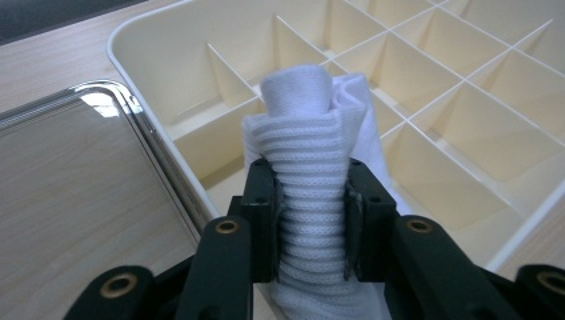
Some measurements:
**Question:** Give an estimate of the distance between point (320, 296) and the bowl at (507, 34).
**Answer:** Bowl not found.

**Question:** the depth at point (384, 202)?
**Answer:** 7.4 centimetres.

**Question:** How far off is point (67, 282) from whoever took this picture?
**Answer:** 15.9 centimetres.

